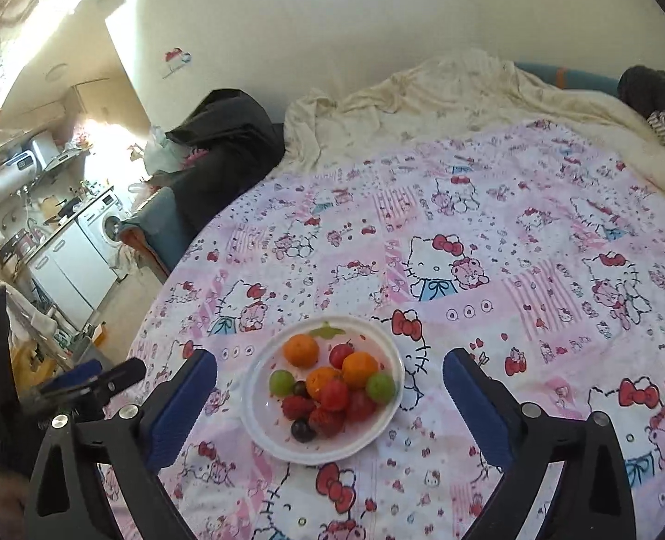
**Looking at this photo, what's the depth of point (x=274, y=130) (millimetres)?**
approx. 1227 millimetres

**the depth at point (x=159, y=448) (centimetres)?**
approx. 6 centimetres

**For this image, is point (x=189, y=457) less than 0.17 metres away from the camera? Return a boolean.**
false

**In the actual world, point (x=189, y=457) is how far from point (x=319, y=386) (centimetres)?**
approx. 19 centimetres

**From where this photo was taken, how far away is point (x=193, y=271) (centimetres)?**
approx. 53 centimetres

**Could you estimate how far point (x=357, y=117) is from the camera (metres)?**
approx. 1.18 metres

